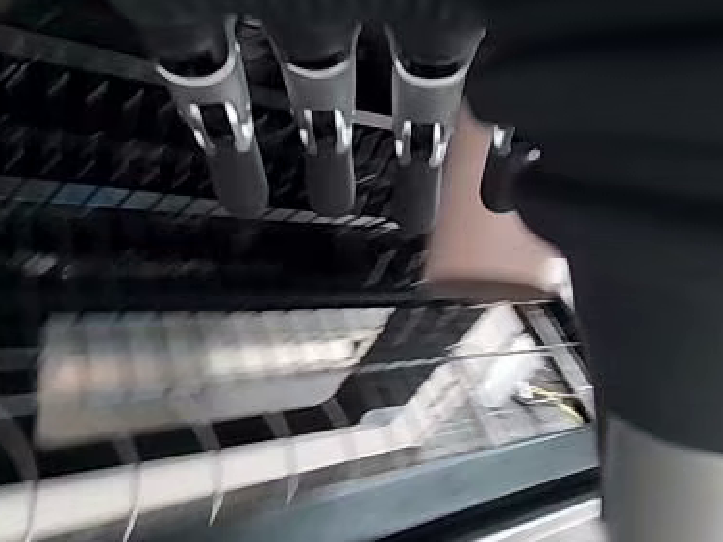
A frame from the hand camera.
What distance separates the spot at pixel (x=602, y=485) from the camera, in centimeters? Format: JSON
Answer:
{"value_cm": 7.7}
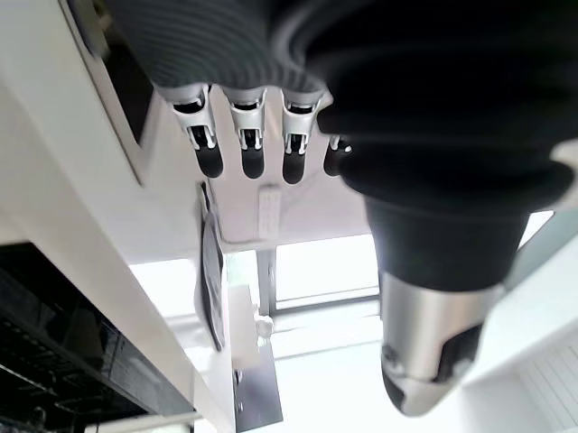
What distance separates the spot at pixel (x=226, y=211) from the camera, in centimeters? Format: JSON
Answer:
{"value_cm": 90.5}
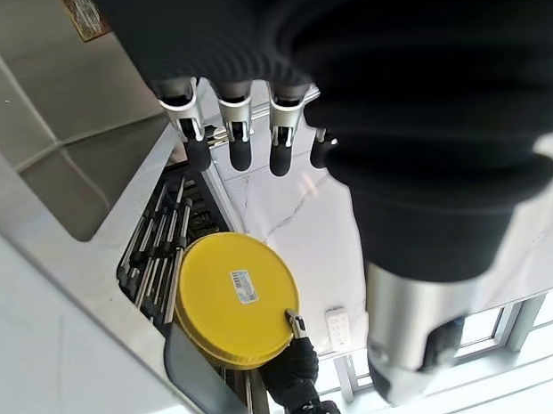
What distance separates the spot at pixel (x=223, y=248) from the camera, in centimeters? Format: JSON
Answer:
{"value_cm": 40.3}
